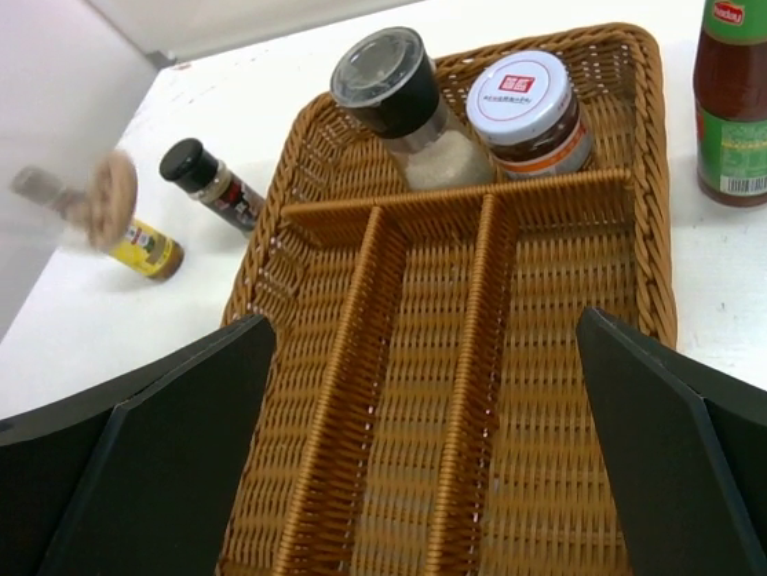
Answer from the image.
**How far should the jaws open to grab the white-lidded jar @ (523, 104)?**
About 5.7 cm across.

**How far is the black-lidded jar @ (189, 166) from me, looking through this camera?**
Maybe 42.2 cm.

